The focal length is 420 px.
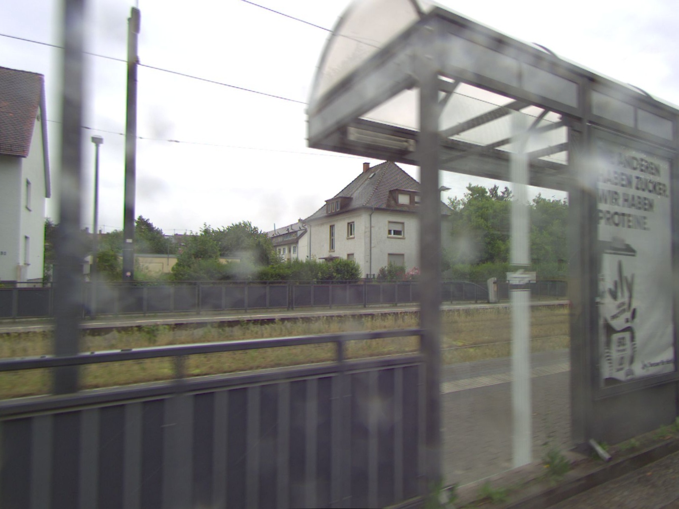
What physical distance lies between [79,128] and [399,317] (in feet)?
38.2

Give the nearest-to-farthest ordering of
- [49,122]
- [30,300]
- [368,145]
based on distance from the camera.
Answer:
[49,122], [368,145], [30,300]

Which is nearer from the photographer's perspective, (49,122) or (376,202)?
(49,122)

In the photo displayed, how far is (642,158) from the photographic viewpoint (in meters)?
3.41

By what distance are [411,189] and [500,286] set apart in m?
22.1

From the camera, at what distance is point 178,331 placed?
9.64m

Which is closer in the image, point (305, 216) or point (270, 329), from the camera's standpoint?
point (270, 329)

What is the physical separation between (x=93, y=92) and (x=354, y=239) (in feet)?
120

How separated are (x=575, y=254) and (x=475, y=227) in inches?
1217

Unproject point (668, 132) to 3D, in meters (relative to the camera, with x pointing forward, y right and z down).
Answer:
(3.59, 2.82, -1.00)

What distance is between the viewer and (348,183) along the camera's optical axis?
151 ft

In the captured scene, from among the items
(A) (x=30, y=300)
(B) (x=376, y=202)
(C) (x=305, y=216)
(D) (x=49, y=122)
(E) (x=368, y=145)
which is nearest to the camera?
(D) (x=49, y=122)

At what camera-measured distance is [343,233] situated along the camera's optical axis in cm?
3966

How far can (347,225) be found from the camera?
130ft

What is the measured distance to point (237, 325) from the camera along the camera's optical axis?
33.9ft

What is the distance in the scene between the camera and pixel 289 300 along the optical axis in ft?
44.8

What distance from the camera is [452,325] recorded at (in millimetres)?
11286

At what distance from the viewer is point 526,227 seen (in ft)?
108

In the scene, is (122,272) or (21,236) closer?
(122,272)

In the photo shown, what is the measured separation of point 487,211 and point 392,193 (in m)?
9.15

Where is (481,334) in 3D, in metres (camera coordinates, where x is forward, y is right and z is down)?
(9.79, 3.33, 1.81)

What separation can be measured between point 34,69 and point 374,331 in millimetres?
9256

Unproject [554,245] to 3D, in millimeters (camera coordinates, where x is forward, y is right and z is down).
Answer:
(33002, 16995, -659)
